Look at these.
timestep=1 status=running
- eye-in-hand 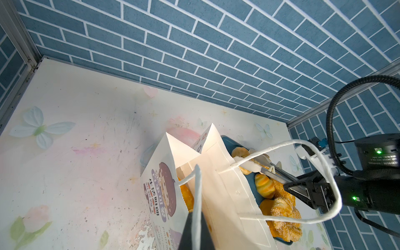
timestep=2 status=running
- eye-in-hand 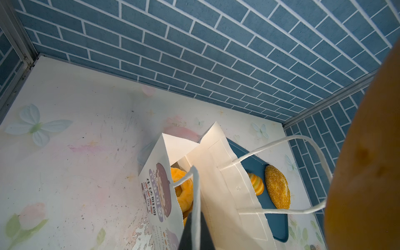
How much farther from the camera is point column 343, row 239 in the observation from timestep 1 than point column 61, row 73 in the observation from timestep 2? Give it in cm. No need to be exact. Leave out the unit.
19
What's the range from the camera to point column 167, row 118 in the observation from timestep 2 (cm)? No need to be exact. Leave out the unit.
52
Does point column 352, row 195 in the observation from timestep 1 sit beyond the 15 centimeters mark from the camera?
Yep
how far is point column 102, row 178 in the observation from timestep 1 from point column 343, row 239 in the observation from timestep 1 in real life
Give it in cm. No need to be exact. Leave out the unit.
98
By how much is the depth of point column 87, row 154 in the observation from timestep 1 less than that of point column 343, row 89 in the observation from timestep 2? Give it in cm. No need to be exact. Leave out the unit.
31
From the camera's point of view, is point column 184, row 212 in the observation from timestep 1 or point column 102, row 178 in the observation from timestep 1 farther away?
point column 102, row 178 in the observation from timestep 1
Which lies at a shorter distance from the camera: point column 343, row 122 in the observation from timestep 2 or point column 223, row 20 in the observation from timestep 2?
point column 223, row 20 in the observation from timestep 2
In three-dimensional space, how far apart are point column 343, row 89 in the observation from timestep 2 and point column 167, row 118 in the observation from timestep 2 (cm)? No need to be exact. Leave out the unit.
85
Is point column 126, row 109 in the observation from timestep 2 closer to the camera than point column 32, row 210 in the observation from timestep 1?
Nope
